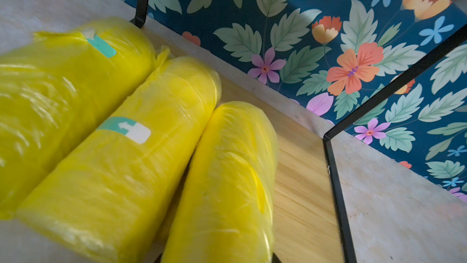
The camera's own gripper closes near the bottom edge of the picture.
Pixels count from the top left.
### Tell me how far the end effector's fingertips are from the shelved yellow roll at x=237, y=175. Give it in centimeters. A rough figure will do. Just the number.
4

